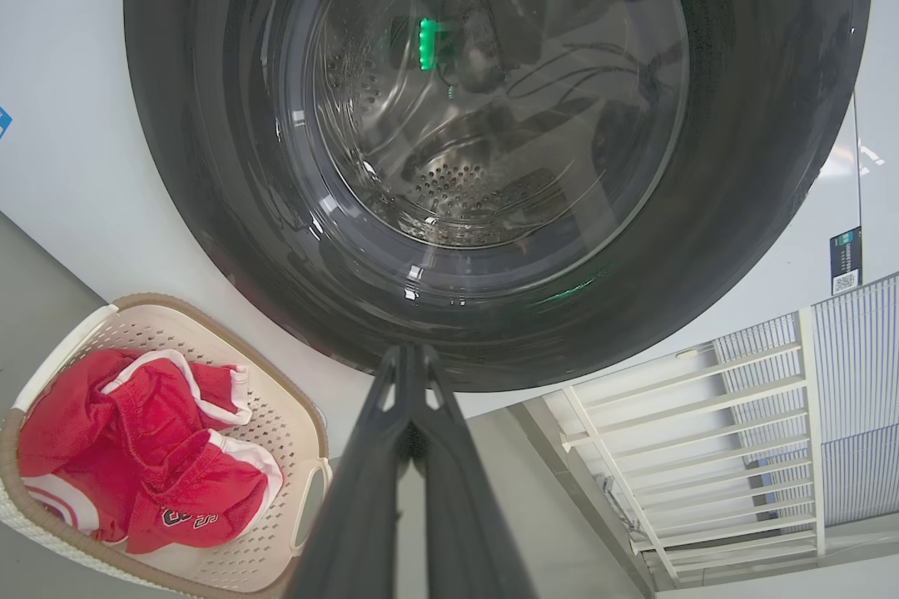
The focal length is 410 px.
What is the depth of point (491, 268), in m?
0.418
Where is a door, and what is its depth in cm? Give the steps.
Pixel: (210, 209)
Endpoints: (171, 196), (806, 196)
Apparent span = 806 - 171 = 635 px
Real span ≈ 50.5 cm
Distance from the camera = focal length * real span / apparent span = 410 * 50.5 / 635 = 32.6 cm
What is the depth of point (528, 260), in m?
0.406
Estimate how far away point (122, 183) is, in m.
0.387
